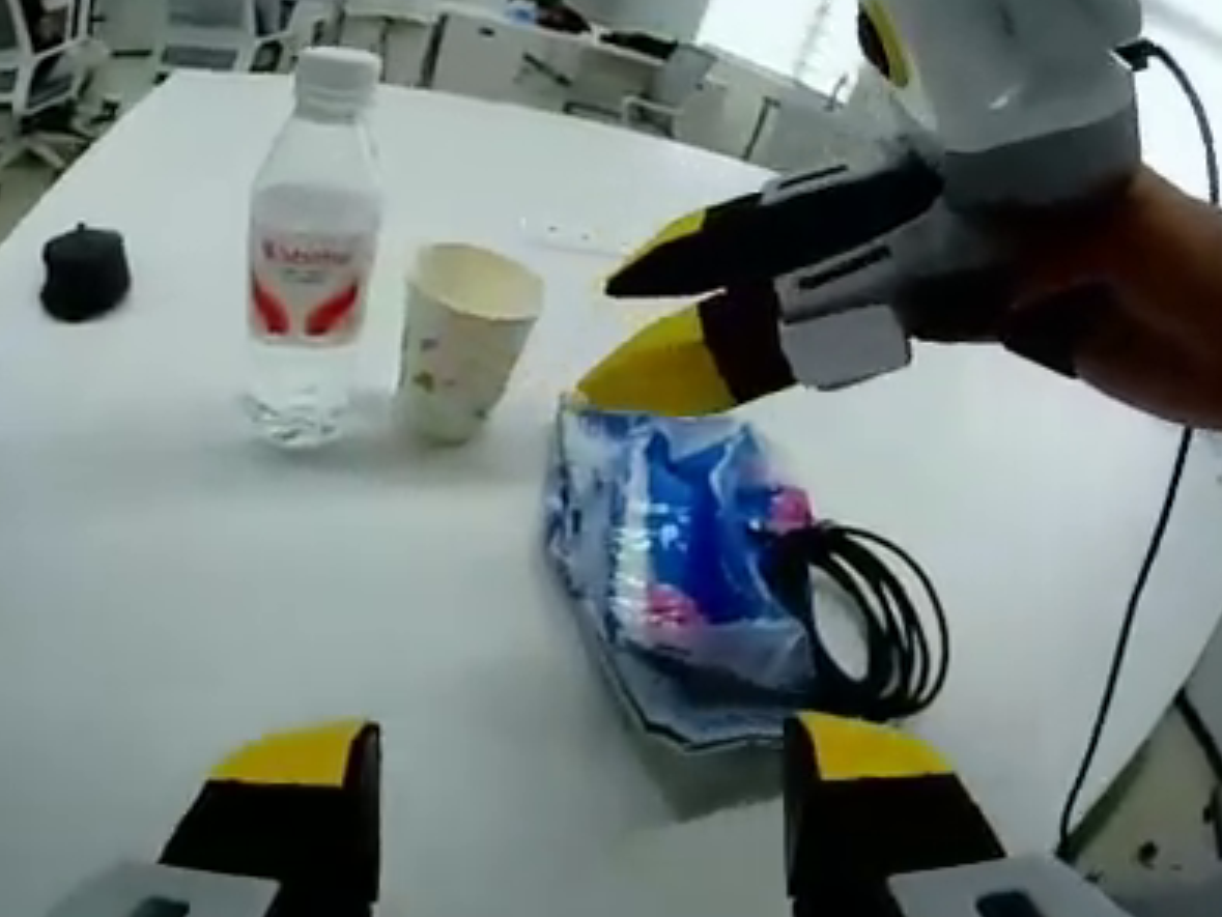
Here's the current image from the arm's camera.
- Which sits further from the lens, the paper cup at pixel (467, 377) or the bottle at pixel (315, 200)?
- I'd go with the paper cup.
